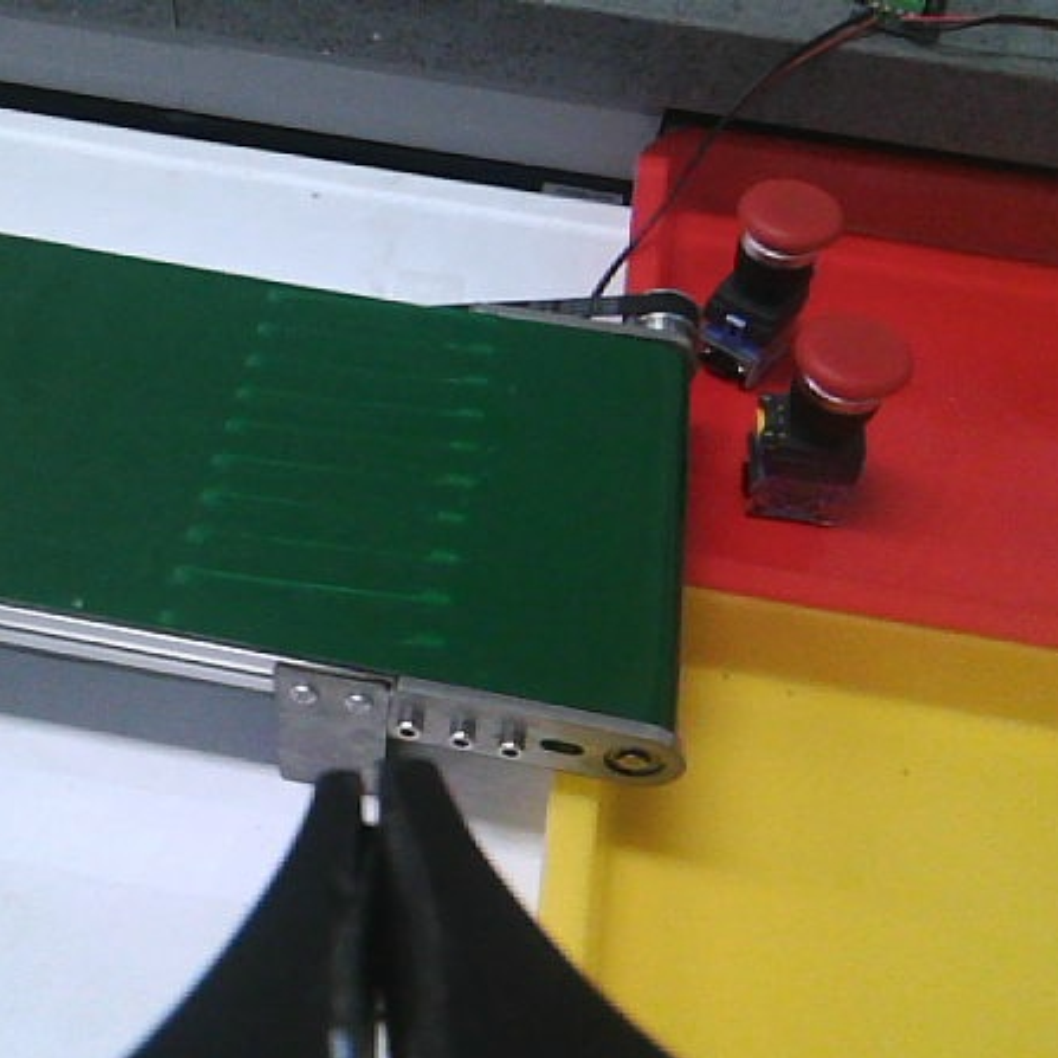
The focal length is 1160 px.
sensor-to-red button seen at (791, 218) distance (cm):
43.0
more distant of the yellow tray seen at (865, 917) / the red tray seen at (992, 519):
red tray
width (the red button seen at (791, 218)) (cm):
3.6
